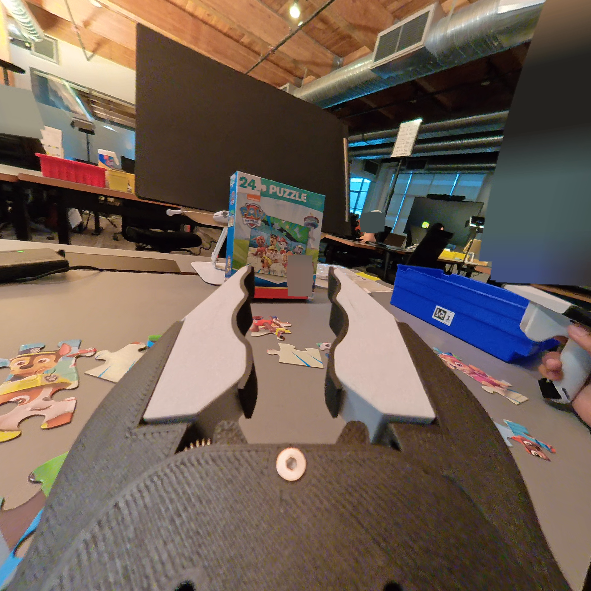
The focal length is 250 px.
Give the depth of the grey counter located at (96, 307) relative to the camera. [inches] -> The grey counter located at (96, 307) sits about 13.0 in away.
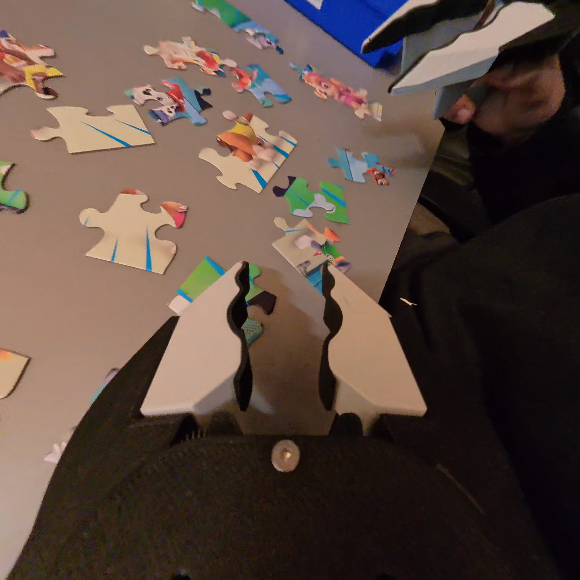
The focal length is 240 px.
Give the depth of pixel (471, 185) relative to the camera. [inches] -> Pixel (471, 185) sits about 26.0 in away.
